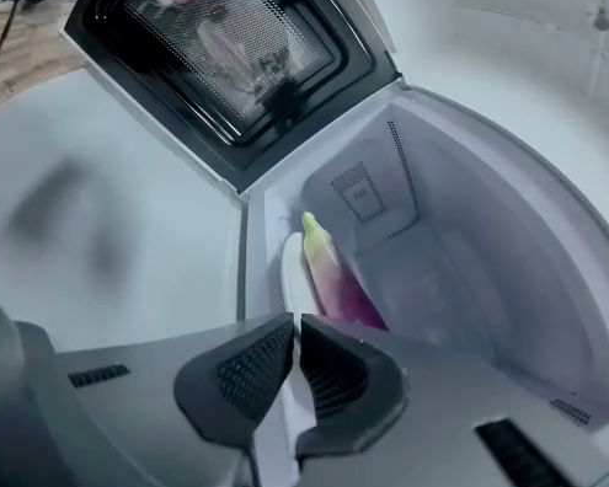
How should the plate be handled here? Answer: Keep it level and move it slowly so that what is on it doesn't roll off.
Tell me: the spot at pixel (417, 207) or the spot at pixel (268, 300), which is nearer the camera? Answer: The spot at pixel (268, 300)
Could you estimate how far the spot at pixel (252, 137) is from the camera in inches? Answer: 7 inches
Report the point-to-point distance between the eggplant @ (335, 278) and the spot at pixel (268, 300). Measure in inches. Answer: 2 inches
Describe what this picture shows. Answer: A gripper with dark fingertips reaches into an open white microwave, where a purple and pale green eggplant toy or vegetable lies on a white plate.
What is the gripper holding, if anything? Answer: The edge of a white plate
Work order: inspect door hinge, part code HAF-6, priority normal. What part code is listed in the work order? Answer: HAF-6
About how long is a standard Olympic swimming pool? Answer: 50 metres
